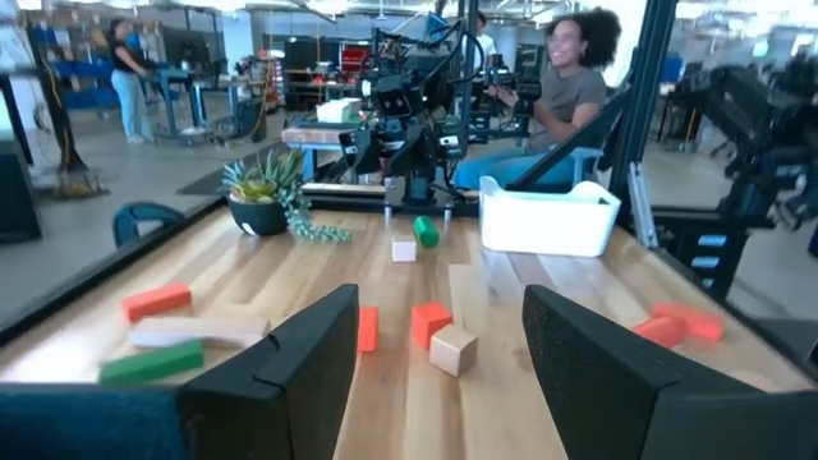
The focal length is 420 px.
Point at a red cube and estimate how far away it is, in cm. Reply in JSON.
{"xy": [430, 323], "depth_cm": 38.7}
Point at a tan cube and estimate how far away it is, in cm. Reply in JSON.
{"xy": [453, 348], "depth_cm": 35.5}
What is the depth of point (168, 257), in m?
0.557
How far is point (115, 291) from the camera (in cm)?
47.0
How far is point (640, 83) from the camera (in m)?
0.679
